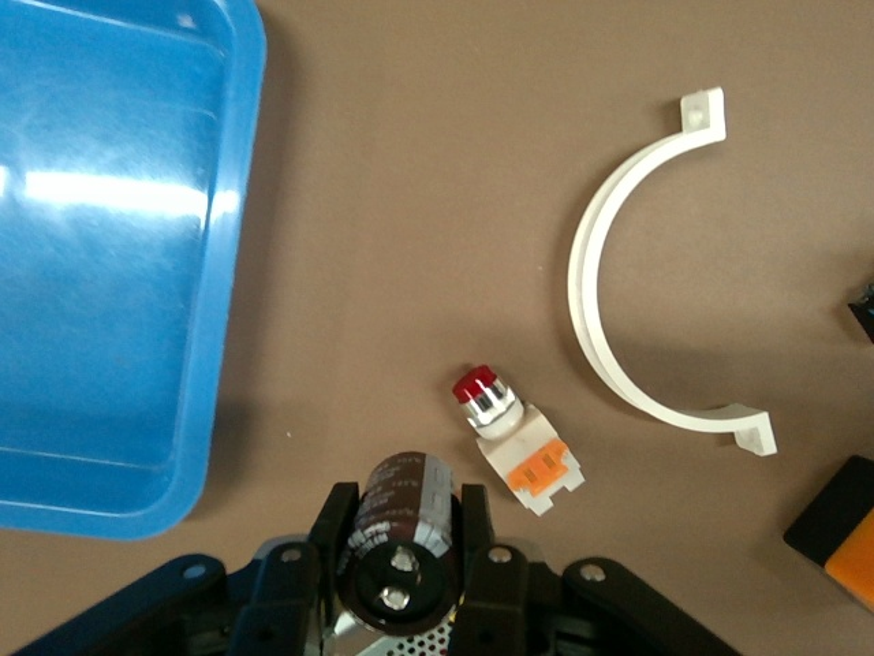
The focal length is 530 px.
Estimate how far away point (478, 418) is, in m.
0.27
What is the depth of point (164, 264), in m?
0.26
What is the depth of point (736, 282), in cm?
30.0
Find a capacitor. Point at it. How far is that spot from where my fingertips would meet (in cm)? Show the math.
Where the fingertips would meet: at (408, 534), depth ≈ 16.4 cm
Capacitor: at (399, 563), depth ≈ 11.9 cm
Forward = object depth - fingertip depth = 11.9 - 16.4 = -4.5 cm
Right of the fingertips ≈ 0.1 cm
Down from the fingertips ≈ -1.0 cm
Total distance = sqrt(forward^2 + right^2 + down^2) = sqrt((-4.5)^2 + 0.1^2 + (-1.0)^2) = 4.6 cm
